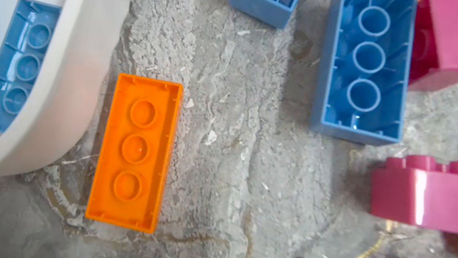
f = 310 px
> how wide would u say the orange brick at pixel (135,152) is
Report lengths in metres. A rough figure will do.
about 0.03 m
